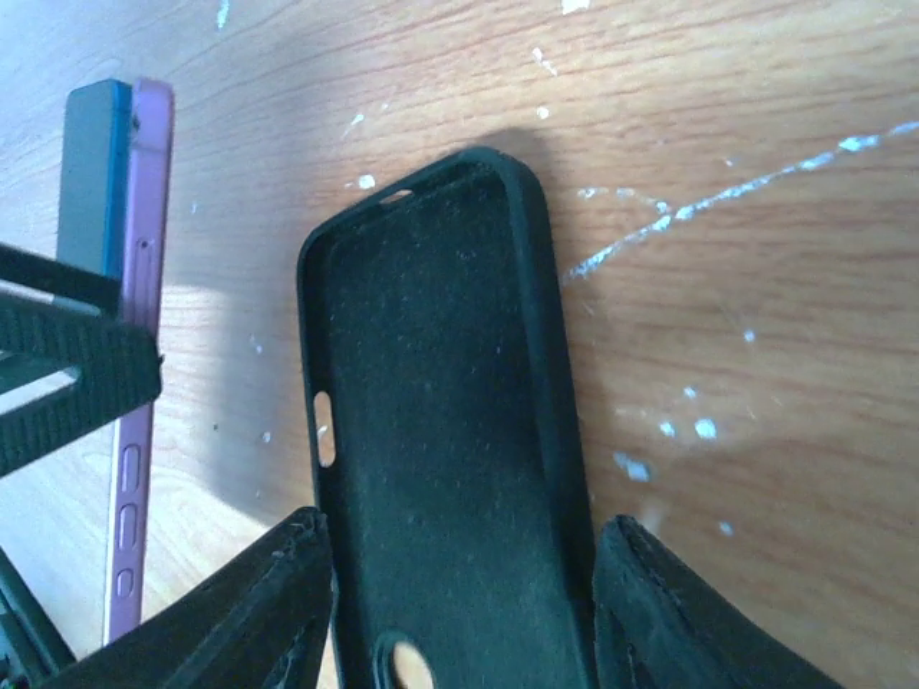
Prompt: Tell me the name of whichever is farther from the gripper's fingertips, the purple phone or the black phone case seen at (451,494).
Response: The purple phone

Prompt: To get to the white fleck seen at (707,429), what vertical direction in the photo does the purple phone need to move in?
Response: Down

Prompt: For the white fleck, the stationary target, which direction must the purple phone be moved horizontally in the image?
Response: Right

